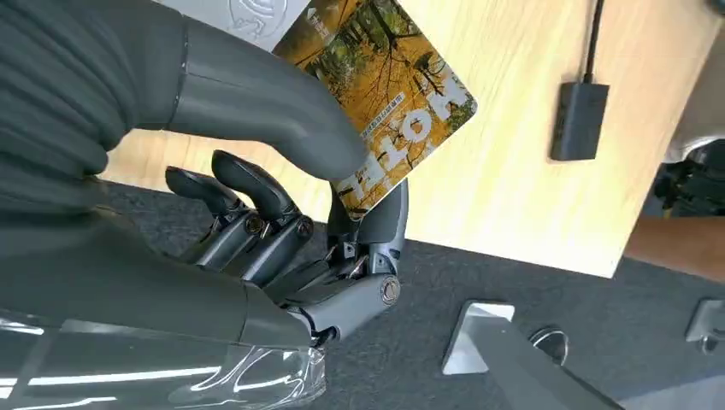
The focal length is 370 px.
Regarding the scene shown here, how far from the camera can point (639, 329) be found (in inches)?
90.23

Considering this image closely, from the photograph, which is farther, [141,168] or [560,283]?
[560,283]

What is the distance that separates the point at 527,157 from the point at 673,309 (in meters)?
2.950

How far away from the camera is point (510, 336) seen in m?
1.472

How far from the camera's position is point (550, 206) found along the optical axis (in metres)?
0.367

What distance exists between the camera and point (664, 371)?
267.3 centimetres

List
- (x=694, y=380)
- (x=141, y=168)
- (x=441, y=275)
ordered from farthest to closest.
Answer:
(x=694, y=380) > (x=441, y=275) > (x=141, y=168)

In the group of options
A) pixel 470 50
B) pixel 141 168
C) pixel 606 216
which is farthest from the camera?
pixel 606 216

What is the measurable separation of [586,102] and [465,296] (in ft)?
4.024

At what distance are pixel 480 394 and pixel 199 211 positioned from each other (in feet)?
4.879

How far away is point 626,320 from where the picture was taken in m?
2.174

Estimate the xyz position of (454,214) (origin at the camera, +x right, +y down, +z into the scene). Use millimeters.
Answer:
(77, 6, 312)

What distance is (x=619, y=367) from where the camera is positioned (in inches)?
90.84

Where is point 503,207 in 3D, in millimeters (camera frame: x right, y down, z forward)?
(129, -1, 338)

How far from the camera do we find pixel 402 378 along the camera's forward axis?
143.1cm

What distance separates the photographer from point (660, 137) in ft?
1.374

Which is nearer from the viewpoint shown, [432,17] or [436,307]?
[432,17]

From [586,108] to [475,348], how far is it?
53.61 inches

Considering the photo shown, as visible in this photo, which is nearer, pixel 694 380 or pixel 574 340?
pixel 574 340

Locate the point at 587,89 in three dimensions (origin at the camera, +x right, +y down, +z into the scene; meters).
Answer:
(0.198, -0.105, 0.324)

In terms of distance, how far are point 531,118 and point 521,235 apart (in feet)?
0.369

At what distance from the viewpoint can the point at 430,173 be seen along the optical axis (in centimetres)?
28.9

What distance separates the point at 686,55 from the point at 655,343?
2852mm
